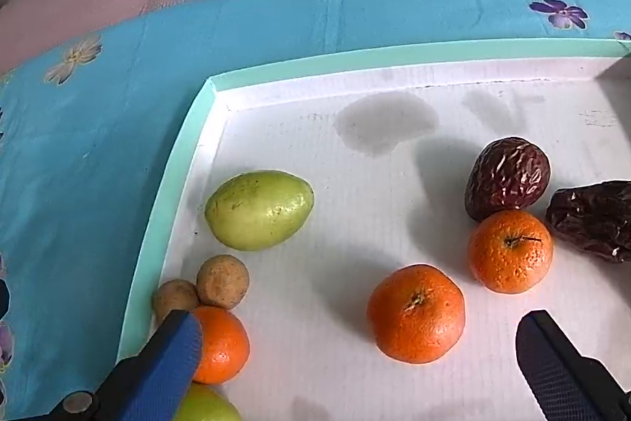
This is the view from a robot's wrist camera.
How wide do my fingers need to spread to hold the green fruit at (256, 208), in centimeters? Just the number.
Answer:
3.6
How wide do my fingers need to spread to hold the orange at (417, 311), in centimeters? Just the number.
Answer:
3.6
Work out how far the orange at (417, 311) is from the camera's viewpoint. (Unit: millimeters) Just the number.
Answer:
149
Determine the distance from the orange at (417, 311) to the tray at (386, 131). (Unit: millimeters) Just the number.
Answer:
122
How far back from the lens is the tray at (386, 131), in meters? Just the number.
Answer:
0.241
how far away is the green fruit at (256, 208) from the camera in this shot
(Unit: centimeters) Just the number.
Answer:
18.5
